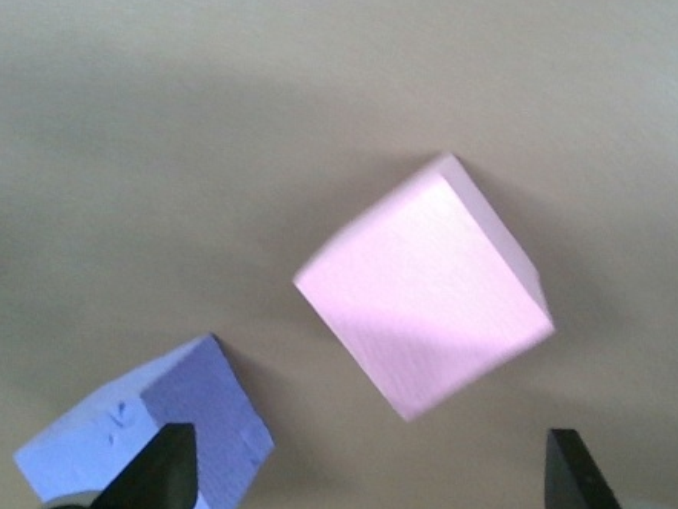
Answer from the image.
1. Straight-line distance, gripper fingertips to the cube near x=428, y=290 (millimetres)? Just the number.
51
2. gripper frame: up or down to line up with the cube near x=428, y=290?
up
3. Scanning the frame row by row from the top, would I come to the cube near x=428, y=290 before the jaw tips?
yes
